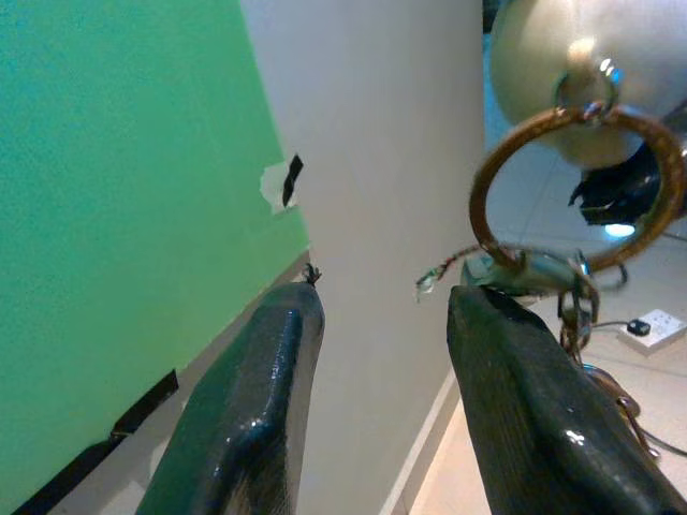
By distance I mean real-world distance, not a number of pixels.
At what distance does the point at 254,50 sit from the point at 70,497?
376 millimetres

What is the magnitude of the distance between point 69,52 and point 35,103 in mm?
38

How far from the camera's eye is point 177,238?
335 millimetres

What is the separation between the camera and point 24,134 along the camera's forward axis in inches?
9.66

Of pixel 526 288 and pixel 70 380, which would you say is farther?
pixel 70 380

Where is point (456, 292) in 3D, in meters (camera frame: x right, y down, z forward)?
(0.024, 0.008, 0.096)

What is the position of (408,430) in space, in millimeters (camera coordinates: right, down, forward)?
(114, 328, 825)

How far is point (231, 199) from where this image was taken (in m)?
0.377

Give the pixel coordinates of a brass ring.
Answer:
(581, 193)

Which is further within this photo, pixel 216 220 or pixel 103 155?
pixel 216 220

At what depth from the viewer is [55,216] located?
0.263 metres

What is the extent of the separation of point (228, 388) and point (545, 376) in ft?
0.150

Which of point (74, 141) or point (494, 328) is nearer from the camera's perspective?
point (494, 328)

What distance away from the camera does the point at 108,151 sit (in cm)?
28.5

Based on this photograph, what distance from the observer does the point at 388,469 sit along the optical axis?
779mm

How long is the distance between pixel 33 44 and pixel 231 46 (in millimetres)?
147

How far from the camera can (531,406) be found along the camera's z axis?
6.0cm

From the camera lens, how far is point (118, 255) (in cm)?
29.8
